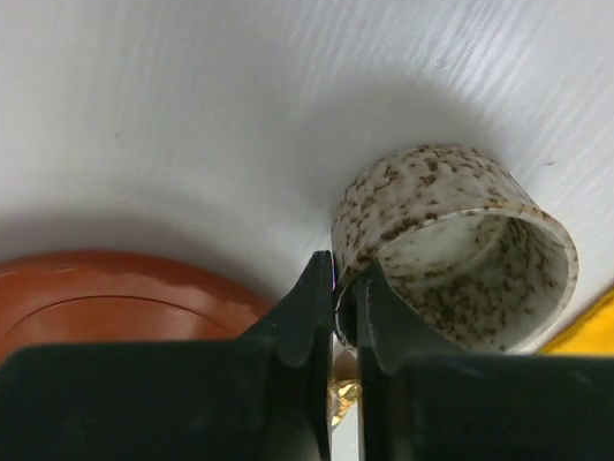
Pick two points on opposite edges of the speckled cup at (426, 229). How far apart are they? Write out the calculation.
Physical size: about 7.4 cm
Opposite edges: (346, 194), (571, 294)
Size in pixels = sqrt((571 - 346)^2 + (294 - 194)^2) = 246 px
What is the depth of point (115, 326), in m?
0.18
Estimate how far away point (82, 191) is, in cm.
13.9
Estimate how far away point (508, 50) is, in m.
0.12
